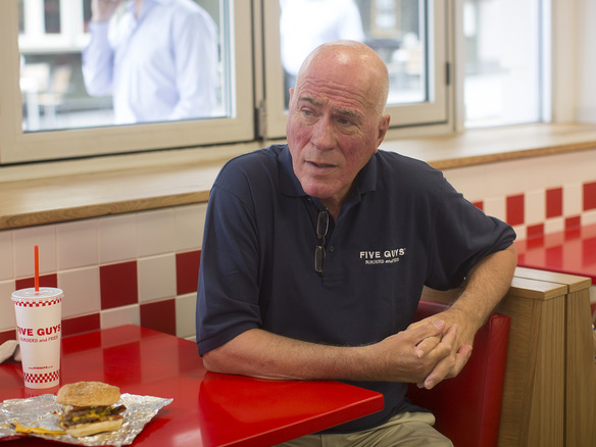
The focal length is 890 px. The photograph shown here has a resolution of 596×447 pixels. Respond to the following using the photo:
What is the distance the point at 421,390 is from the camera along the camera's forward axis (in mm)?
2076

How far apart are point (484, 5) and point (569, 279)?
222 centimetres

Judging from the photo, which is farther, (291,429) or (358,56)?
(358,56)

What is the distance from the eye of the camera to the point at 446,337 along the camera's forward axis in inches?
69.5

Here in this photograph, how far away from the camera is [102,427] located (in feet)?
4.45

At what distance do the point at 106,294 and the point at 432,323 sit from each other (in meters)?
0.80

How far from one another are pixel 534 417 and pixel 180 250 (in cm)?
94

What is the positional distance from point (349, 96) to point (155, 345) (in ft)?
2.25

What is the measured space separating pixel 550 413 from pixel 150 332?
92cm

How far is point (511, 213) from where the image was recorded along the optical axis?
10.1 feet

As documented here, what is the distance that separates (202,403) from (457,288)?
29.9 inches

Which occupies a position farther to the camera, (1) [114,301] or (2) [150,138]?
(2) [150,138]

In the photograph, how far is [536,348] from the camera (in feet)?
6.25

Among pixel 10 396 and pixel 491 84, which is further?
pixel 491 84

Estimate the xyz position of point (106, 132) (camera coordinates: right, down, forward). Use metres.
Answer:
(-0.58, -0.28, 2.72)

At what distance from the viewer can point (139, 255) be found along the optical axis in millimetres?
2165

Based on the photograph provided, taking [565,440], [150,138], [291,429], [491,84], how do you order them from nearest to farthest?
[291,429]
[565,440]
[150,138]
[491,84]

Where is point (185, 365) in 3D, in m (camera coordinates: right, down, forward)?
(-0.22, 0.28, 1.77)

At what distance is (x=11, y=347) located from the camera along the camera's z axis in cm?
184

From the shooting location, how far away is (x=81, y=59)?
8.95ft

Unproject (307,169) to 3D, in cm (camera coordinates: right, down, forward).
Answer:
(2, -11, 177)

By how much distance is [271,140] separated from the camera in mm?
3102

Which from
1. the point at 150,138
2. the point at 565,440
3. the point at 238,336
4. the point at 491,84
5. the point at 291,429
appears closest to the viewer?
the point at 291,429
